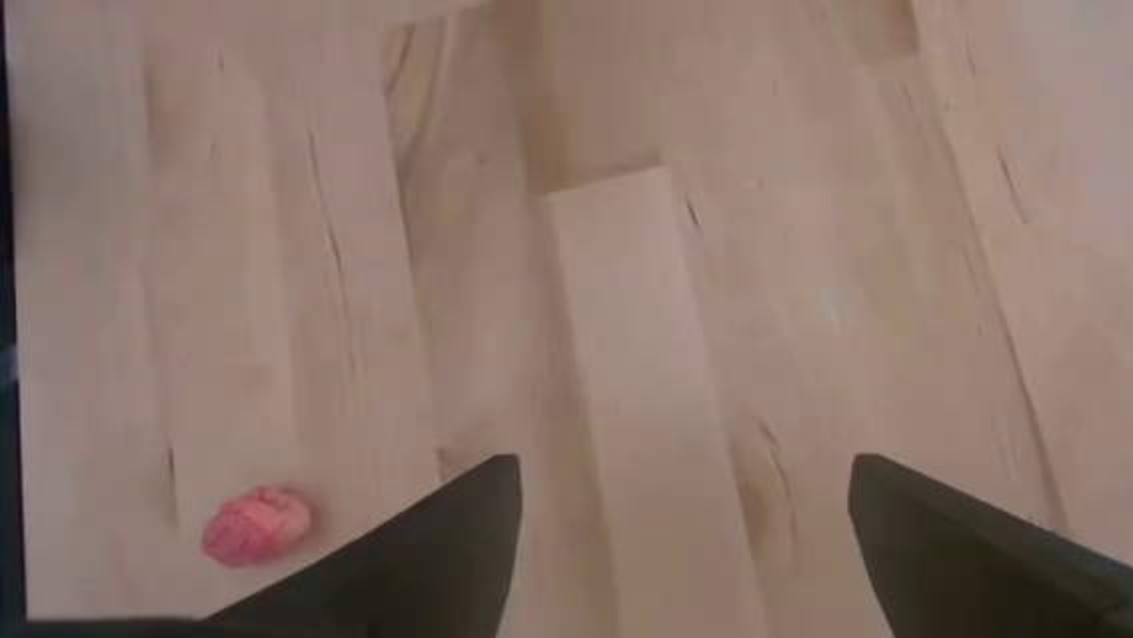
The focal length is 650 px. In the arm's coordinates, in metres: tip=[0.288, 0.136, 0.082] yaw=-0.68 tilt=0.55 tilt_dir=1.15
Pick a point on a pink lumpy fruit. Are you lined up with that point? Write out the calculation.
Pink lumpy fruit: pixel (260, 523)
Spot straight below the gripper: (716, 478)
Offset right in the image ≈ -0.136 m
Offset up in the image ≈ -0.013 m
Image right, in the arm's axes = (cos(yaw), sin(yaw)) = (cos(-0.68), sin(-0.68)) = (0.778, -0.629)
Image up, in the arm's axes = (-sin(yaw), cos(yaw)) = (0.629, 0.778)
Move = offset right × image right + offset up × image up = -0.136 × (0.778, -0.629) + (-0.013) × (0.629, 0.778) = (-0.114, 0.075) m
Target = tip + move = (0.288, 0.136) + (-0.114, 0.075) = (0.174, 0.211) m
Distance to move = √((-0.114)² + 0.075²) = 0.136 m
Lined up (within 0.02 m)? 0.136 ≥ 0.02, so no
